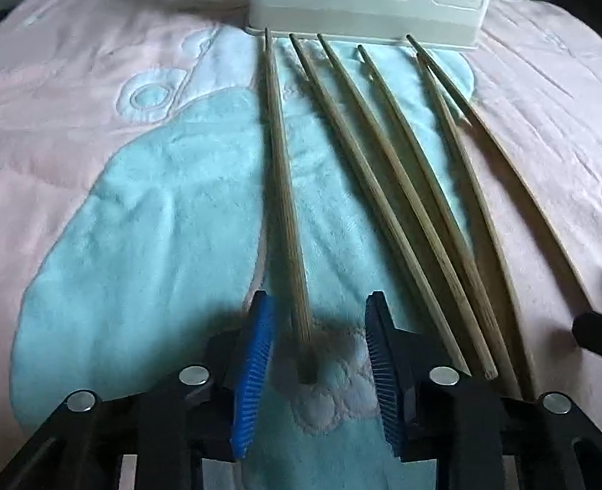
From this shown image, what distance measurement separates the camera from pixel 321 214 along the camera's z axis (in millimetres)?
159

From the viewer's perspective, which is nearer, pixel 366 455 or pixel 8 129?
pixel 366 455

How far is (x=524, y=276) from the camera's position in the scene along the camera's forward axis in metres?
0.15

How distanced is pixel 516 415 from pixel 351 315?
0.245ft

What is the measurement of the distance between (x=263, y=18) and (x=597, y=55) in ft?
1.34

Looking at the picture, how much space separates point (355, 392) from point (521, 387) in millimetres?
63

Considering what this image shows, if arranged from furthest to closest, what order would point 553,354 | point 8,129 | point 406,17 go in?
point 406,17, point 8,129, point 553,354

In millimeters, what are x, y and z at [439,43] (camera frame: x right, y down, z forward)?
(109, -157, 256)

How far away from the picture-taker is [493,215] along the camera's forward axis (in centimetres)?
16.5

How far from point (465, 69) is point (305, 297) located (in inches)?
8.55

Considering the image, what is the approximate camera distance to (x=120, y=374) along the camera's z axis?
11.6cm

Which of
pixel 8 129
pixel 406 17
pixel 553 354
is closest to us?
pixel 553 354

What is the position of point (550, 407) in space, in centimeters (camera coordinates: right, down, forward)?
(5.1, 3.6, 6.3)

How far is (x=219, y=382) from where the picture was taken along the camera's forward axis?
0.08m

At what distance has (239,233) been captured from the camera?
0.15 m

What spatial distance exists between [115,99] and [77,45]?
10.6 cm

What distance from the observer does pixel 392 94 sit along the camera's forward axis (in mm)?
204

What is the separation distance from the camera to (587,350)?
0.12 meters

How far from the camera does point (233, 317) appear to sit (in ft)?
0.44

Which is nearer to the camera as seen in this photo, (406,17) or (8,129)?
(8,129)

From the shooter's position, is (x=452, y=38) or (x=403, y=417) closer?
(x=403, y=417)

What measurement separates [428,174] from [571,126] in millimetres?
153

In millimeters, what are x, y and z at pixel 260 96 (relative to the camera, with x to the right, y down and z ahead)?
(-23, -83, 203)
